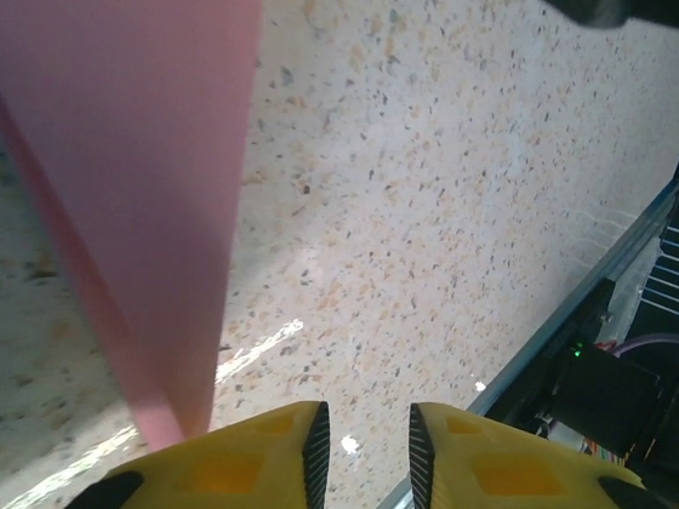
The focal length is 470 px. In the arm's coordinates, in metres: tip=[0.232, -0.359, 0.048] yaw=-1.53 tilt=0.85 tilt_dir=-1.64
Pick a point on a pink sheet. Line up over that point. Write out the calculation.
Pink sheet: at (115, 63)
Where the gripper would land: (254, 338)
Gap right in the picture ≈ -0.015 m
Gap up in the picture ≈ 0.066 m
Picture right, in the arm's axes = (cos(yaw), sin(yaw)) = (cos(-1.53), sin(-1.53)) = (0.041, -0.999)
Picture up, in the arm's axes = (-sin(yaw), cos(yaw)) = (0.999, 0.041)
Move = gap right · picture right + gap up · picture up = -0.015 · (0.041, -0.999) + 0.066 · (0.999, 0.041) = (0.065, 0.018) m
Goal = tip + move = (0.232, -0.359) + (0.065, 0.018) = (0.297, -0.341) m
Distance to move = √(0.065² + 0.018²) = 0.067 m
Lined up to begin with (within 0.02 m)? 0.067 ≥ 0.02, so no
